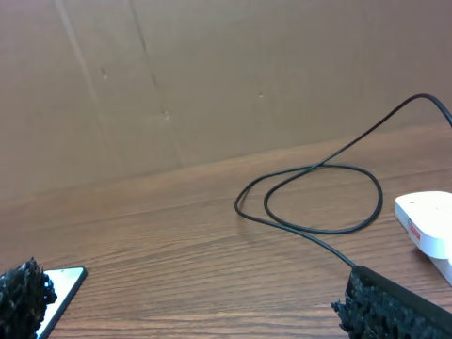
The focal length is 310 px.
In the photo, the phone is found to the left of the gripper.
The forward distance from the fingertips along the gripper's pointing direction to the phone is 0.235 m.
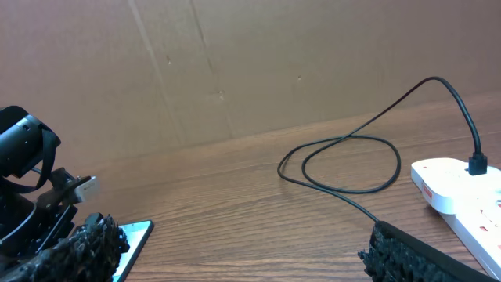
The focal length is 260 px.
In the photo, the phone is found to the left of the gripper.
The forward distance from the fingertips along the gripper's pointing direction to the phone is 0.238 m.
